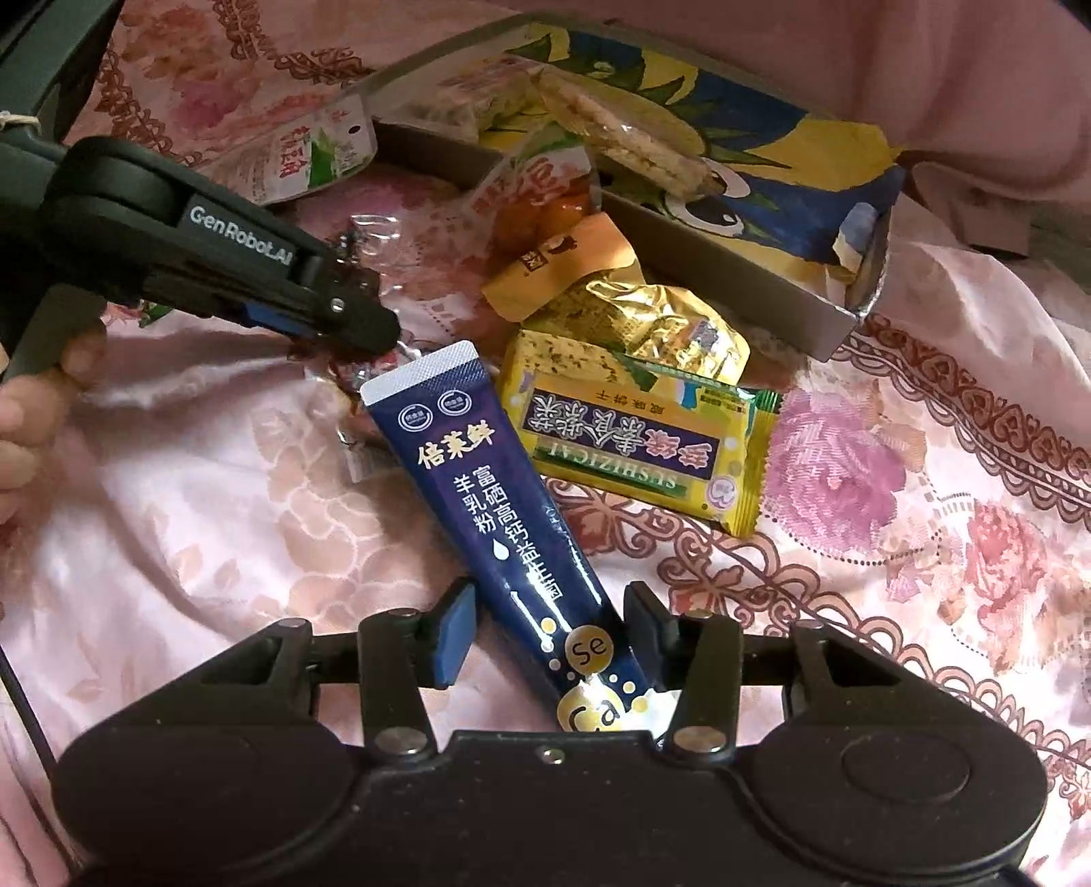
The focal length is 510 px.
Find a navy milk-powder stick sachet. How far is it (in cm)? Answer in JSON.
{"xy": [497, 503], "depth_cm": 13.9}
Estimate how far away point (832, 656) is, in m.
0.078
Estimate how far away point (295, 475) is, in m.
0.174
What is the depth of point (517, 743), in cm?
5.7
